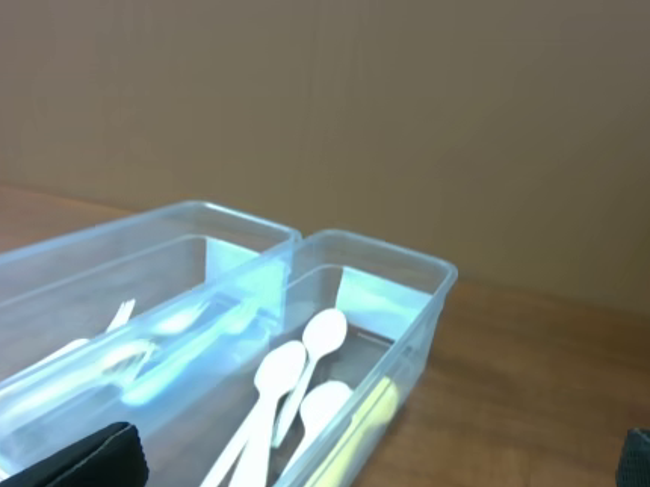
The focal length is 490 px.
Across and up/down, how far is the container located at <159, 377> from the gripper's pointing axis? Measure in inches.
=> left 6.1 inches, down 5.4 inches
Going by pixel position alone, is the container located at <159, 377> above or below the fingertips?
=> above
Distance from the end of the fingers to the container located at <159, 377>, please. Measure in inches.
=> 11.5 inches
